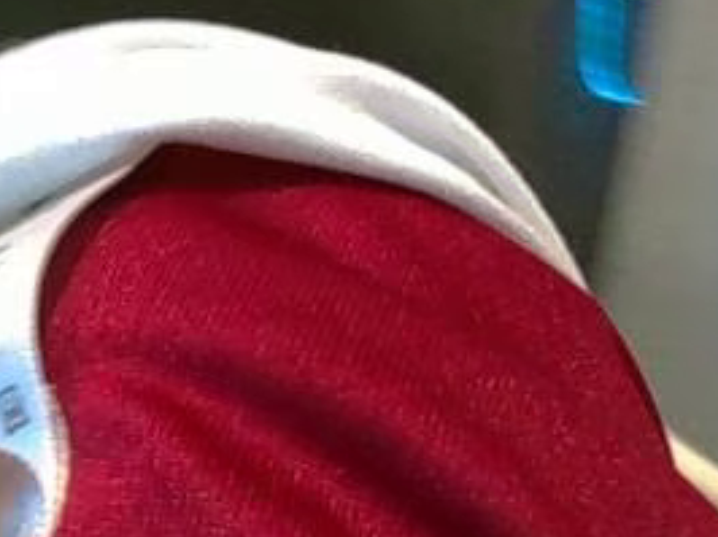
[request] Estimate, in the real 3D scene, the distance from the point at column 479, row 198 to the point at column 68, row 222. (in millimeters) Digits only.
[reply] 37
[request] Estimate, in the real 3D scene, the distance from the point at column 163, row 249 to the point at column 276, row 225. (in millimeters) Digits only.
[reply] 10
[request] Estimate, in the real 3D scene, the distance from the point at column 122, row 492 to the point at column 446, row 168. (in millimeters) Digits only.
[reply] 46
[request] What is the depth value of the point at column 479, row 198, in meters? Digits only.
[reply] 0.10
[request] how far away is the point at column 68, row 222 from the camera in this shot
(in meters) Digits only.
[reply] 0.08
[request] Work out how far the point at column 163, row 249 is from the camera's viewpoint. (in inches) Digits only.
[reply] 3
